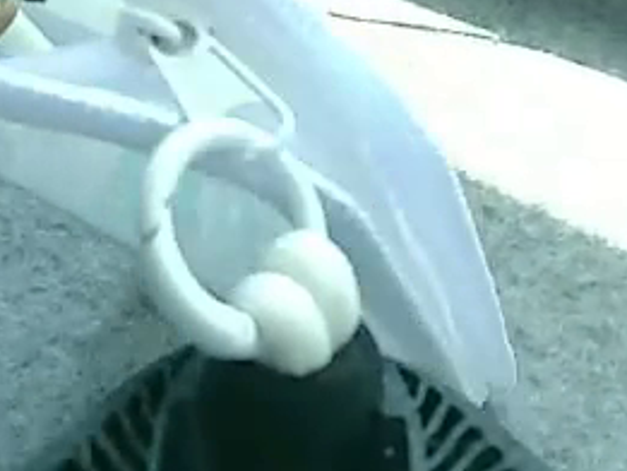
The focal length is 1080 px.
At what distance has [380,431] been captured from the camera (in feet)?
0.37

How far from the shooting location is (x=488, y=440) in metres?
0.11

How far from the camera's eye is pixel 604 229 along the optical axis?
34.3 centimetres

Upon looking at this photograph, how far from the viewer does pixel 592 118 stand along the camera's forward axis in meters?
0.38

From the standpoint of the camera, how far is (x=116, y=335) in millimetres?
328

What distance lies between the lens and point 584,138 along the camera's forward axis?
0.37m

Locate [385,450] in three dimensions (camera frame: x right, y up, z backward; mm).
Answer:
(8, -22, -114)

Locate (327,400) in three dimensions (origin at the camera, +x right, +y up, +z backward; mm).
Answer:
(1, -17, -111)

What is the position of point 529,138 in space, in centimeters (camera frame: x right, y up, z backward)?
(7.5, 3.4, -37.2)

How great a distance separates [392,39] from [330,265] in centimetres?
31.5

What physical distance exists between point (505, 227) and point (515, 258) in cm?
1.3

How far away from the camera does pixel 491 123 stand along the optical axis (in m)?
0.38

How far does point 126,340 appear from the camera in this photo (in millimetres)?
326

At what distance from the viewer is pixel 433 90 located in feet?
1.29
